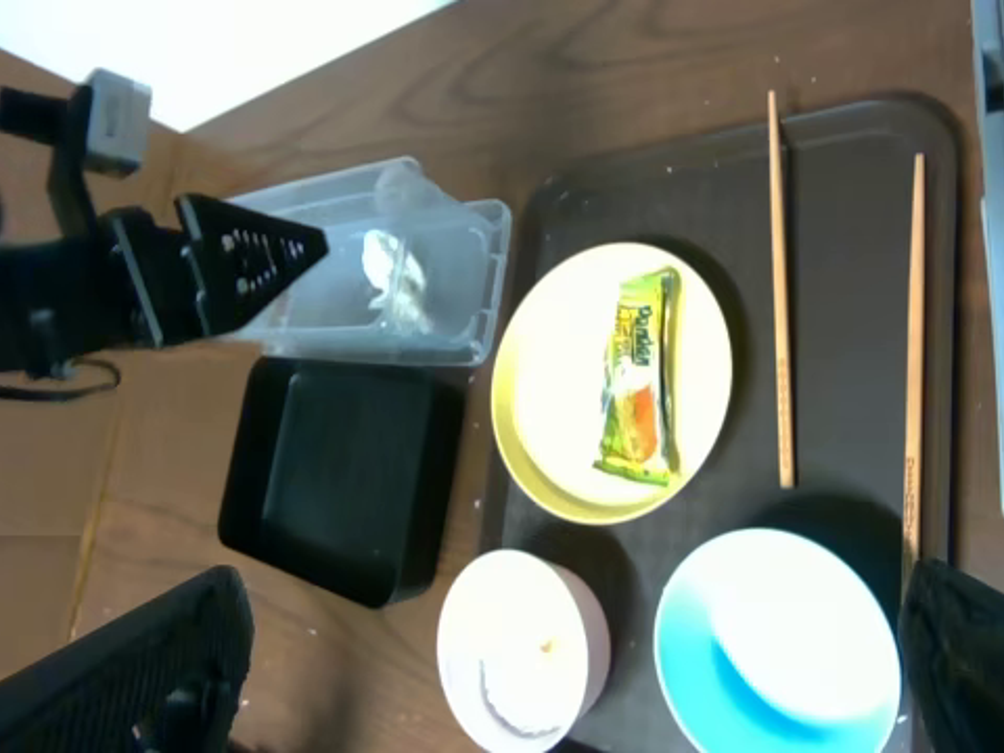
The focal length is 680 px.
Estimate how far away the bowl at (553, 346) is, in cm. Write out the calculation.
Actual size: about 18.4 cm
Edges: (611, 245), (611, 521)
Apparent size = 521 - 245 = 276 px
Depth = focal length * actual size / apparent size = 680 * 18.4 / 276 = 45.3 cm
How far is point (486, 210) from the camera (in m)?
0.557
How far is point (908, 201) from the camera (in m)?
0.370
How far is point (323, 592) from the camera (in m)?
0.601
